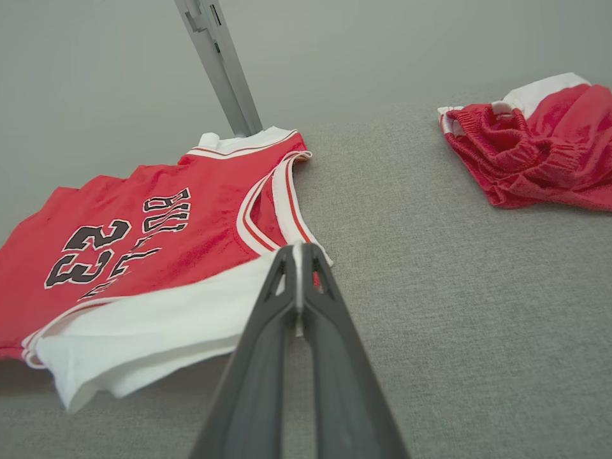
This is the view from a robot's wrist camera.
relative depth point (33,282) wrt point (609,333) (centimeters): 13
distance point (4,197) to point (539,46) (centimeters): 143
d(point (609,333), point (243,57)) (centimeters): 68
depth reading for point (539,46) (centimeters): 62
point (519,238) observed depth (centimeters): 23
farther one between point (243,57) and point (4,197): point (4,197)
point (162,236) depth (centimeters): 31
